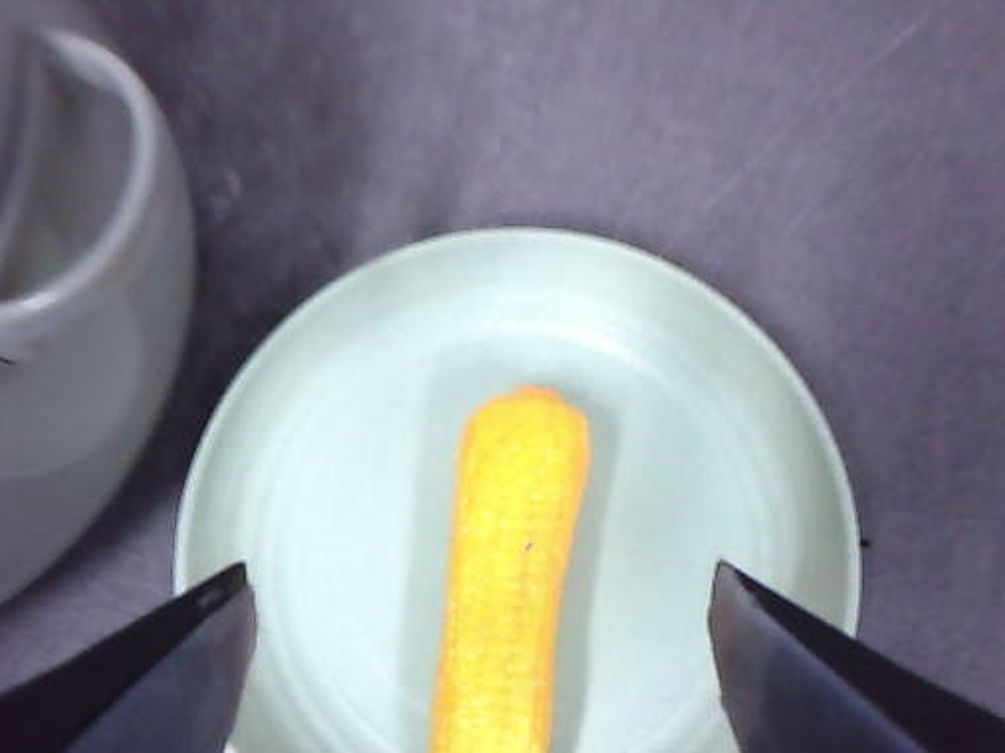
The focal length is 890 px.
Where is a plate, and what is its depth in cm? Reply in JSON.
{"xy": [320, 484], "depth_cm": 29.5}
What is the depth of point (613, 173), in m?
0.322
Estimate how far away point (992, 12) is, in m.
0.324
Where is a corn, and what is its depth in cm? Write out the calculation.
Position in the image: (528, 446)
Opposite edges: (447, 607), (555, 623)
Size in pixels = sqrt((555 - 447)^2 + (623 - 607)^2) = 109 px
Physical size ≈ 3.0 cm
Distance from the camera = focal length * physical size / size in pixels = 890 * 3.0 / 109 = 24.5 cm
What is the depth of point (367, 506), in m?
0.293
